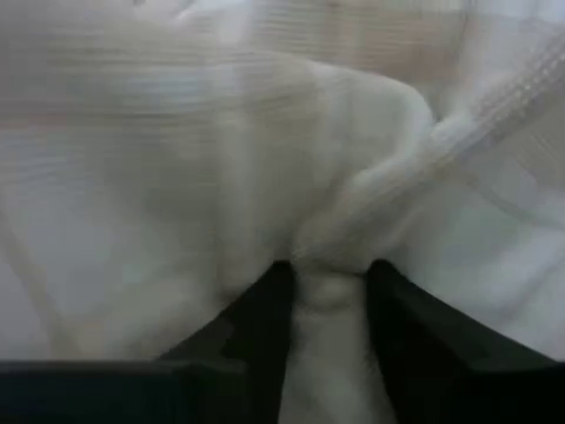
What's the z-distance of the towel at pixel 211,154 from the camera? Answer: 10.4 cm
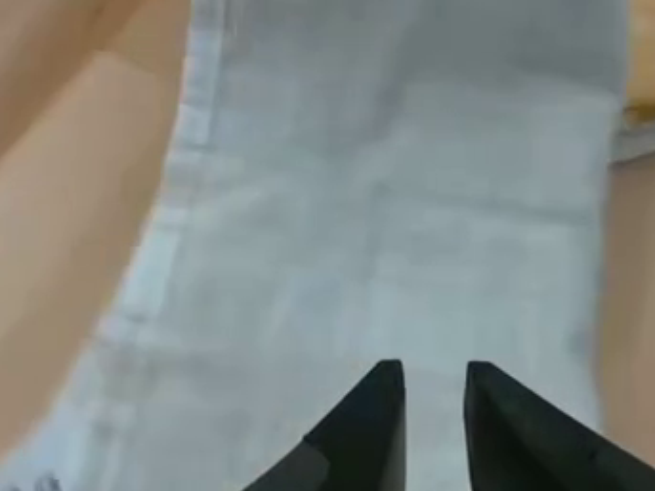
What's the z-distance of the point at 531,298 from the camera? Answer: 25.8 cm
